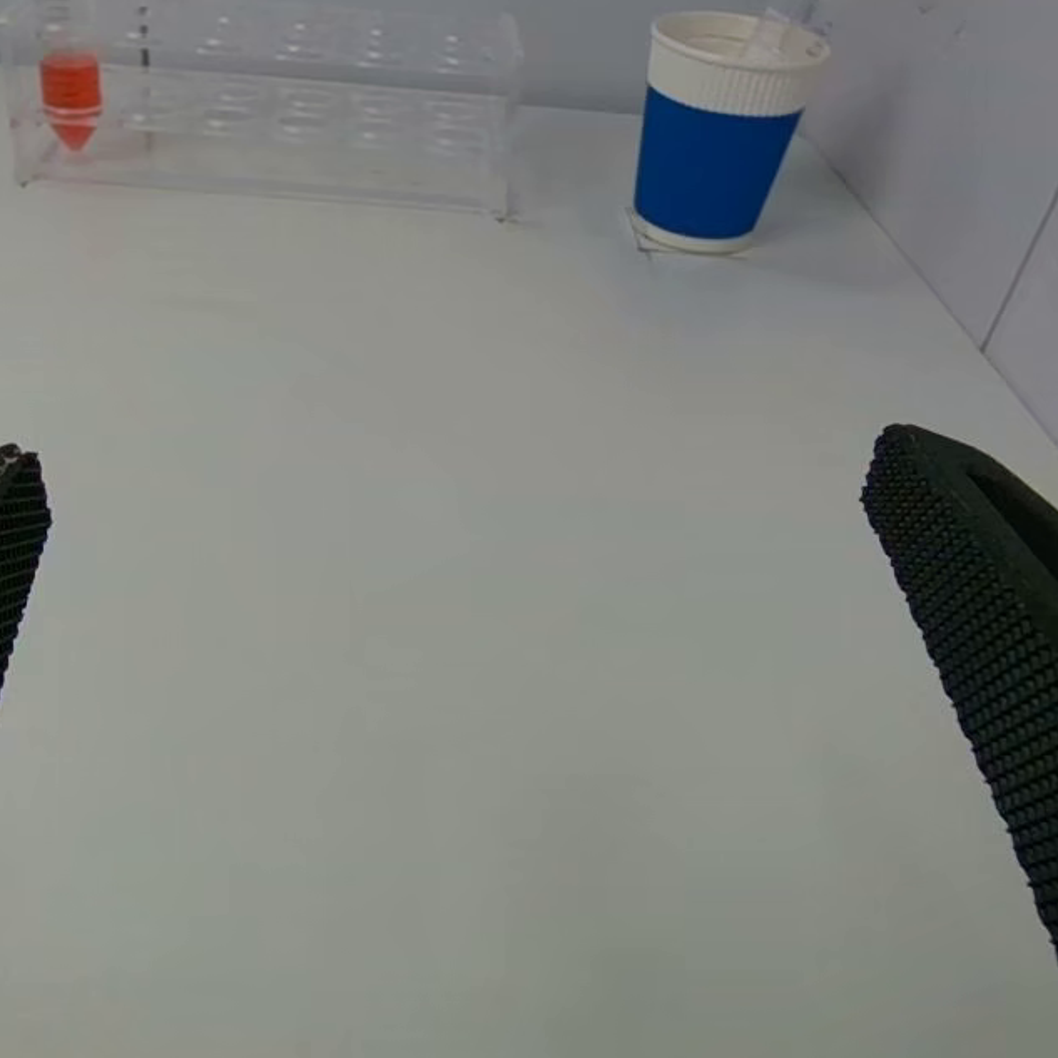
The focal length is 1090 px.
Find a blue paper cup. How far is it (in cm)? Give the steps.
Location: (724, 102)
Edges: (717, 252), (743, 15)
Size in pixels = sqrt((743 - 717)^2 + (252 - 15)^2) = 238 px
Actual size ≈ 11.0 cm
Distance = focal length * actual size / size in pixels = 1090 * 11.0 / 238 = 50.4 cm
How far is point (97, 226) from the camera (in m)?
0.487
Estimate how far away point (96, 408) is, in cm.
37.6
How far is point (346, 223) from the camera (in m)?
0.508
